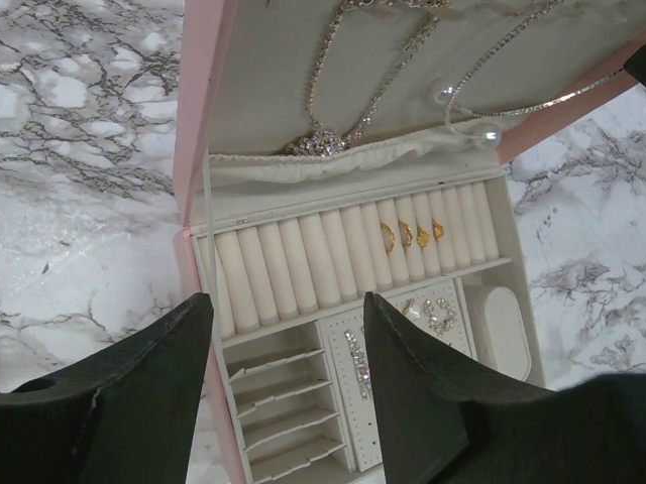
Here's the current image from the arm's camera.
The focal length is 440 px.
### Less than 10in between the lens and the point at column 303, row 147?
Yes

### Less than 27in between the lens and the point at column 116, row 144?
Yes

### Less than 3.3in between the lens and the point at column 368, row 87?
No

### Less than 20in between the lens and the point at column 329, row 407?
Yes

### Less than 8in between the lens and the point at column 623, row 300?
No

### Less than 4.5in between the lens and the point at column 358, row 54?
No

